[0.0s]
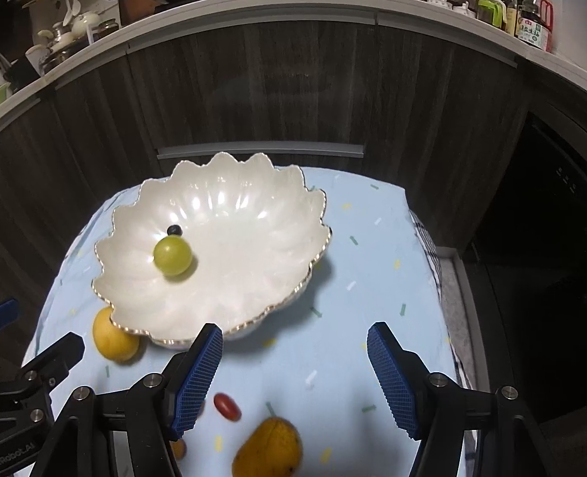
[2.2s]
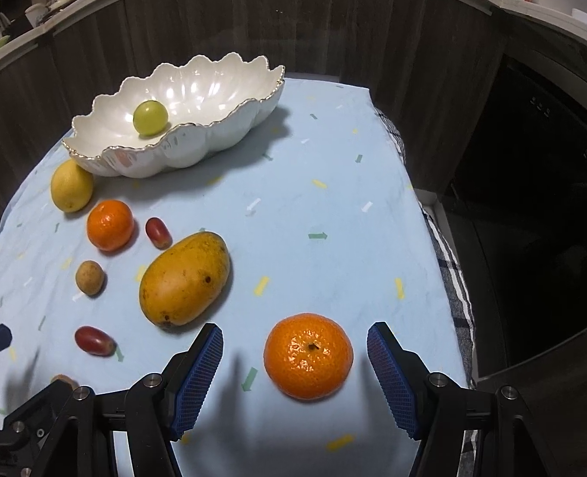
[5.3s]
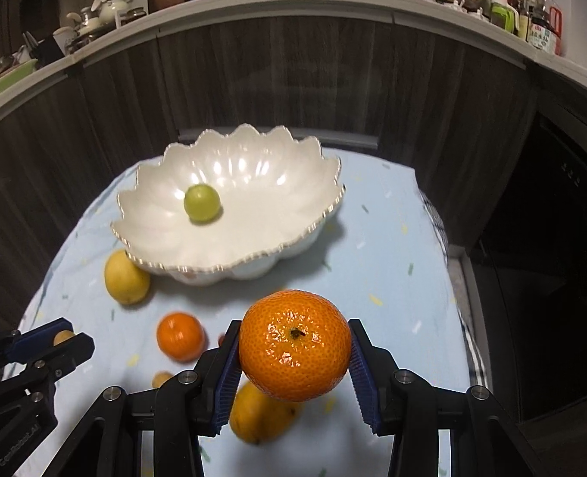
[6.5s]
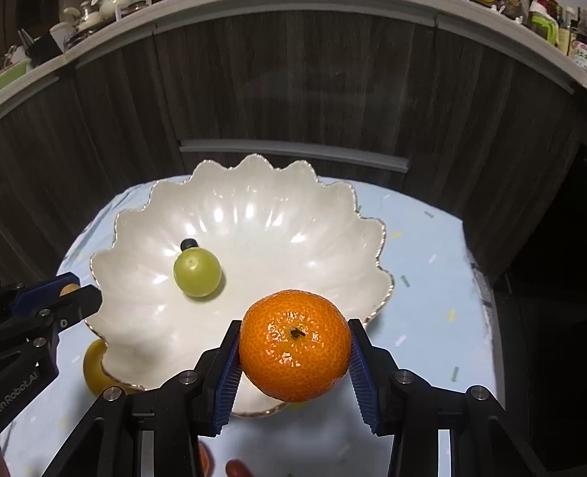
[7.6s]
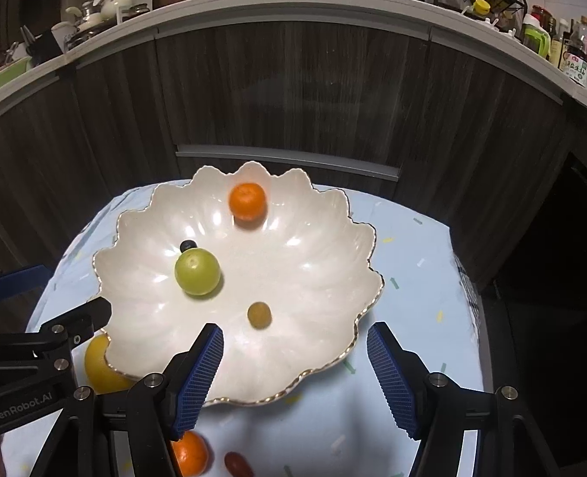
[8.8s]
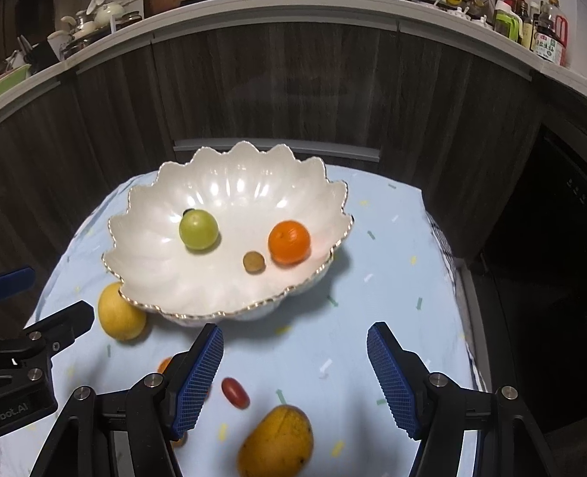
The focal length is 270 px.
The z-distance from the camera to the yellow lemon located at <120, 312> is 207 millimetres.
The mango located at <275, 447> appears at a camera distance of 144 millimetres.
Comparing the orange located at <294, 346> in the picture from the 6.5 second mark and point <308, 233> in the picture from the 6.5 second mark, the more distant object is point <308, 233> in the picture from the 6.5 second mark.
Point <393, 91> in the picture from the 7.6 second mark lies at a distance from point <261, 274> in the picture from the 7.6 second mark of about 440 millimetres.
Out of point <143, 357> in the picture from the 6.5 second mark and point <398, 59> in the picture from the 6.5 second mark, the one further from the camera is point <398, 59> in the picture from the 6.5 second mark.
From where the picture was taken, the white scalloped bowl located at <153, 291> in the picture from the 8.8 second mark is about 250 millimetres away.
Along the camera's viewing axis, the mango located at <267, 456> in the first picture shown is 151 millimetres out.
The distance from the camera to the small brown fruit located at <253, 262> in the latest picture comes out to 281 millimetres.
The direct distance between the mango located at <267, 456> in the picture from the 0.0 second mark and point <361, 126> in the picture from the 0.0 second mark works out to 636 millimetres.
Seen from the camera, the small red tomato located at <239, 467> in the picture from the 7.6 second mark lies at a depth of 145 millimetres.
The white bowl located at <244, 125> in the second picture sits 230 millimetres from the camera.
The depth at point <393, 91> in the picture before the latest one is 449 millimetres.
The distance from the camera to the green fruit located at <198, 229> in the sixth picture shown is 291 millimetres.
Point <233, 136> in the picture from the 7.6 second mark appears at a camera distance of 602 millimetres.
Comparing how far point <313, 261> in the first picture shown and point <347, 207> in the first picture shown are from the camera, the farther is point <347, 207> in the first picture shown.
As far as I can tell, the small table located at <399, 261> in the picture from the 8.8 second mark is 299 millimetres from the camera.
